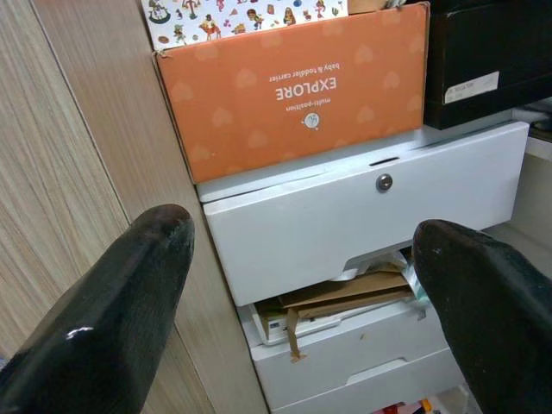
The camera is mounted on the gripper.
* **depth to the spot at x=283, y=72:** 14 in
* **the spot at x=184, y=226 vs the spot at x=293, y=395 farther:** the spot at x=293, y=395
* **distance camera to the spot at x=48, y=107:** 4 in
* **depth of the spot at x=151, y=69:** 12 in
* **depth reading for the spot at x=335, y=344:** 22 in
